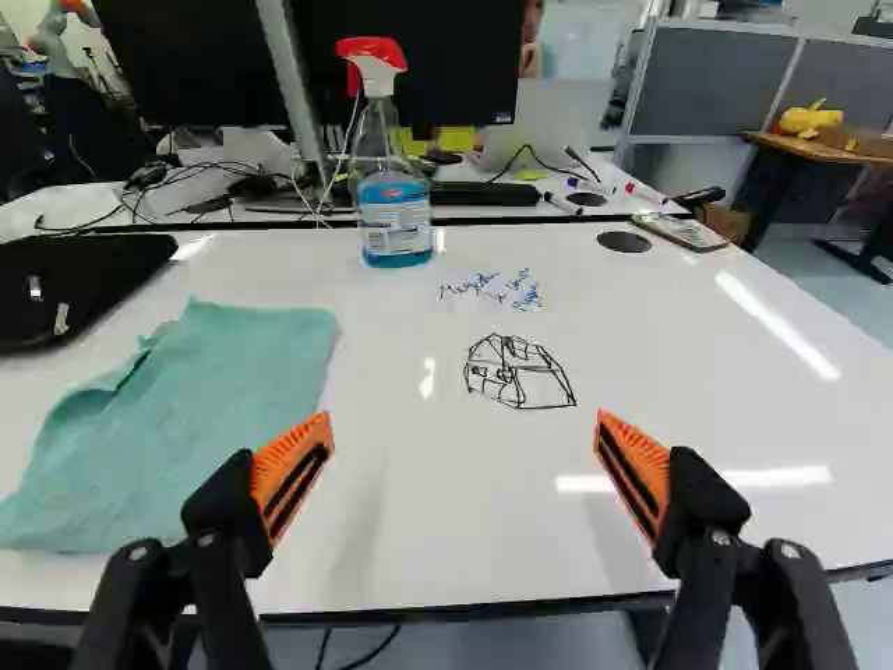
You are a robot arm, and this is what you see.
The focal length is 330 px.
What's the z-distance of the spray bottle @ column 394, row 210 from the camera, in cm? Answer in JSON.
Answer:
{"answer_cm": 46}
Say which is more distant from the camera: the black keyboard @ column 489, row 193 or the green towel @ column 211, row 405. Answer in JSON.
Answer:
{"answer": "black keyboard"}
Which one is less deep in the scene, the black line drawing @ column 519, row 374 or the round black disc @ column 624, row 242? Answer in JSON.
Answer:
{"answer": "black line drawing"}
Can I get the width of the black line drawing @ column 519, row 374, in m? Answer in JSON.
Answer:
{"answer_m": 0.11}
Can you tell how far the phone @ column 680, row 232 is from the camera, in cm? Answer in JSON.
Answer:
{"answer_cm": 60}
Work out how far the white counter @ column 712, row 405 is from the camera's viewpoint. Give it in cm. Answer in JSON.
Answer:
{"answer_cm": 31}
